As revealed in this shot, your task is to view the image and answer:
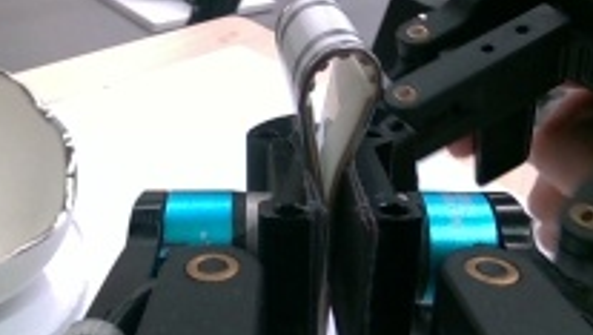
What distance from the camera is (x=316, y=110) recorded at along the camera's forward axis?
97 mm

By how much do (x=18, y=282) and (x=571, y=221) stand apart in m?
0.231

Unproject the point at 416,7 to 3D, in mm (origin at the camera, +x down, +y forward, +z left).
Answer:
(-547, 2126, -405)

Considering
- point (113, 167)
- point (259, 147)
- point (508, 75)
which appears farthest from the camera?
point (113, 167)

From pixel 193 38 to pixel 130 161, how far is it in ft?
0.948

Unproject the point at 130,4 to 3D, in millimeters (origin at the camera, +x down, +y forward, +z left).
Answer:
(-584, 2163, 595)

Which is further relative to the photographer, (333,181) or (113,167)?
(113,167)

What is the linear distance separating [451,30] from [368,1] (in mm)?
3041

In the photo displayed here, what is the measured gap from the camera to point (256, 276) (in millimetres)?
70

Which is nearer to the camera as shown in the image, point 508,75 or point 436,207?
point 436,207

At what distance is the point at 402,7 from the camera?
84.44 inches

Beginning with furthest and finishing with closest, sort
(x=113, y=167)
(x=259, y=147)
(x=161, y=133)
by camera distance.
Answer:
(x=161, y=133), (x=113, y=167), (x=259, y=147)

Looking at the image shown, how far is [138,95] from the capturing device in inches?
20.78

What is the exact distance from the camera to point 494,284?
71 mm

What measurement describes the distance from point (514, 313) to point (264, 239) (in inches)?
1.21

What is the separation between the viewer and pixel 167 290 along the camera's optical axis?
6.7 centimetres

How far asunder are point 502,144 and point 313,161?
10.3 centimetres

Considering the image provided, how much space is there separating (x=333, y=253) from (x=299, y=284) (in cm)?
1.5

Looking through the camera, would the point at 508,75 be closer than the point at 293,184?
No

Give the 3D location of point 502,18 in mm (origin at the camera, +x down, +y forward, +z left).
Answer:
(-41, 173, -56)

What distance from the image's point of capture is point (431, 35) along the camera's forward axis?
0.552 ft

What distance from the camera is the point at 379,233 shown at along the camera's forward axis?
8.1 centimetres

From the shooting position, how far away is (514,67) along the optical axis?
0.514ft
